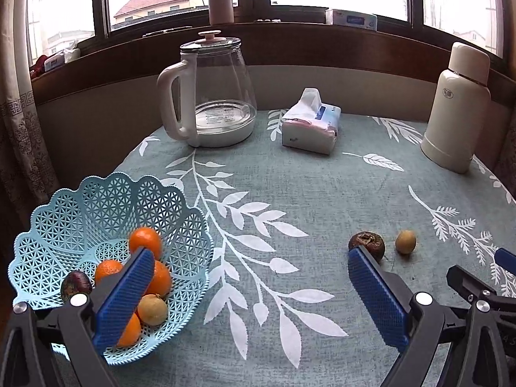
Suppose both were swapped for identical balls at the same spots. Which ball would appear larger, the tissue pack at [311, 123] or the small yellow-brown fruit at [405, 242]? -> The small yellow-brown fruit
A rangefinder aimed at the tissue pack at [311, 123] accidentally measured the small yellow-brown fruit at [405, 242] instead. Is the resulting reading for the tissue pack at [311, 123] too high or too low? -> Too low
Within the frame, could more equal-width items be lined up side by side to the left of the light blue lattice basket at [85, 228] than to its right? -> No
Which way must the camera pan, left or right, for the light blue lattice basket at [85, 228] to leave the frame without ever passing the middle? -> Right
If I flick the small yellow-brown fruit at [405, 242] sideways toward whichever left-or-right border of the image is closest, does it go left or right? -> Right
